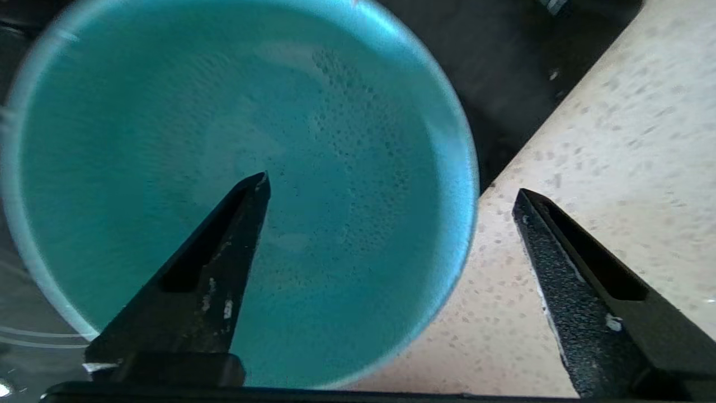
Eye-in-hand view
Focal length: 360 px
depth at the counter at (615, 122) (centimetres): 14.0
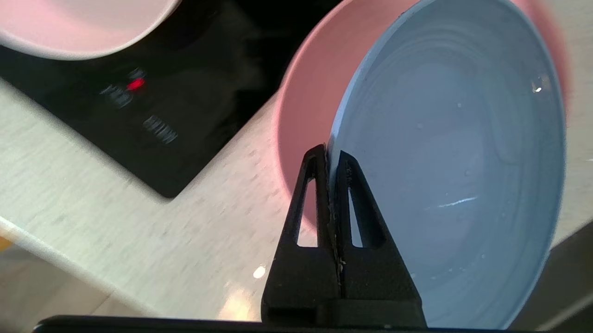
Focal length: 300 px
depth at the pale pink plate at (83, 23) (centimetres): 16.6
